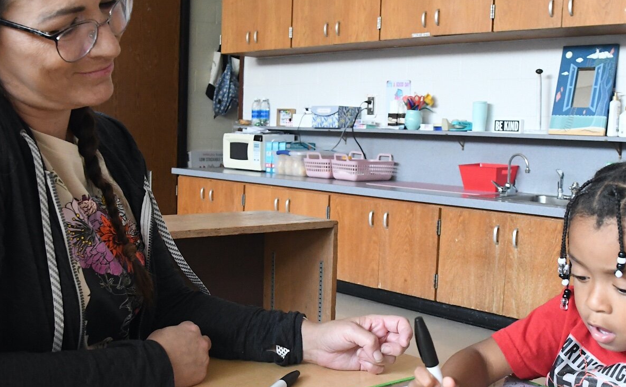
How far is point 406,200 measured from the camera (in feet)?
13.9

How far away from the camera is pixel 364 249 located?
4.46 meters

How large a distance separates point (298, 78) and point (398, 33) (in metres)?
1.35

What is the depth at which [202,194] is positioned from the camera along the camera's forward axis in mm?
5610

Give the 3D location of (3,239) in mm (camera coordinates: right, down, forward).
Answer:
(-390, 58, 960)

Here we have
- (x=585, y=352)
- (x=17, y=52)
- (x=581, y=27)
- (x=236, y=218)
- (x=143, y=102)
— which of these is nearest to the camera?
(x=17, y=52)

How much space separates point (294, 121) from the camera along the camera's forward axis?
224 inches

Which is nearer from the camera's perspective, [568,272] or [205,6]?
[568,272]

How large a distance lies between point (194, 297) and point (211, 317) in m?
0.09

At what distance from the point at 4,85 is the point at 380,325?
25.1 inches

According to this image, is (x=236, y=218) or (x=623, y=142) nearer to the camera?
(x=236, y=218)

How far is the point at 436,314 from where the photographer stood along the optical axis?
14.3ft

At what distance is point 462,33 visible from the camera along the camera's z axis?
13.8 feet

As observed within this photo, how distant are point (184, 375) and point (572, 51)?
3.60 metres

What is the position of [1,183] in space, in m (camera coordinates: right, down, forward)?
(-0.39, -0.01, 0.95)

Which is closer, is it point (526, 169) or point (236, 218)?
point (236, 218)

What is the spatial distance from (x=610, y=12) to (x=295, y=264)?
6.80 ft

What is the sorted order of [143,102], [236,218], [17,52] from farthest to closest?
[143,102], [236,218], [17,52]

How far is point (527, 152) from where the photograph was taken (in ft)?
14.1

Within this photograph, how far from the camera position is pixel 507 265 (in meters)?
3.75

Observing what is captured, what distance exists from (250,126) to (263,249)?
3325 mm

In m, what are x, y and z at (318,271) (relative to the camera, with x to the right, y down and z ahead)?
(0.02, 0.27, 2.56)

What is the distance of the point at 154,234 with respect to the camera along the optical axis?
4.30 feet
